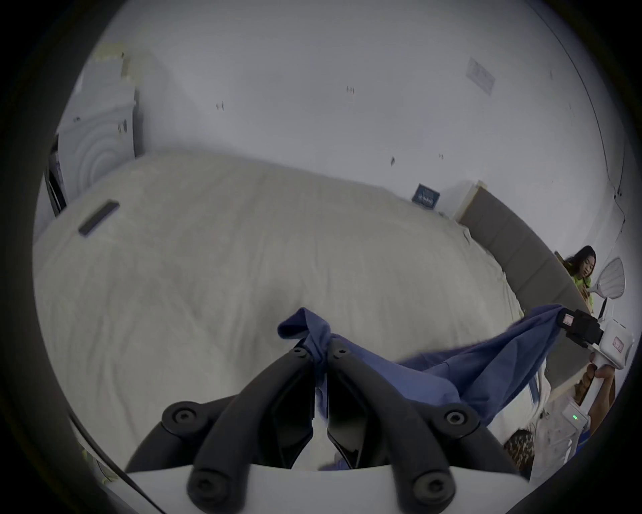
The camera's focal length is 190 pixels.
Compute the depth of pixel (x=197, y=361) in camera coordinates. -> 20.9 centimeters
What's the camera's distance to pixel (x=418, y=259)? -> 54.8 centimeters
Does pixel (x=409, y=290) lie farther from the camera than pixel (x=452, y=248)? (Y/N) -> N
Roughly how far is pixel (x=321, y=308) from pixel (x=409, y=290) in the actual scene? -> 24.4 centimeters
